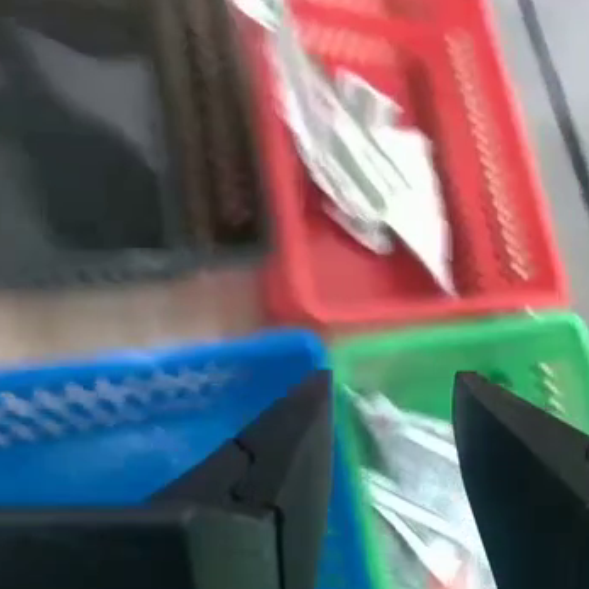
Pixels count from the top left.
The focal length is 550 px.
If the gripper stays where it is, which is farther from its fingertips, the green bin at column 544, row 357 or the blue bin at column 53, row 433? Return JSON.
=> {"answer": "green bin"}
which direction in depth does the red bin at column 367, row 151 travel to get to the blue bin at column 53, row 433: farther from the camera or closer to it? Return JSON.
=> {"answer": "closer"}
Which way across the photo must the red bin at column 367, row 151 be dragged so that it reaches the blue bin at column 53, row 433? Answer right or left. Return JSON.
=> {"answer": "left"}
